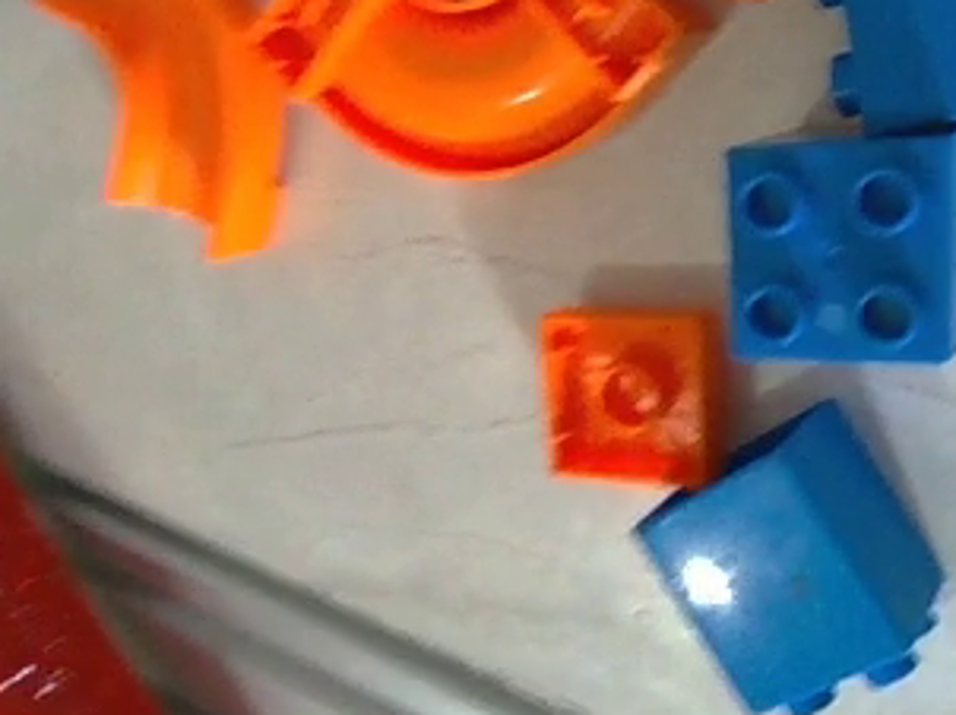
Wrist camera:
Looking through the back of a transparency of this image, is the small orange tile at (634, 400) on the right or left of the orange arch? -> left
Wiping the photo from its right edge toward its left edge, which gets reached sooner, the orange arch or the small orange tile at (634, 400)? -> the small orange tile
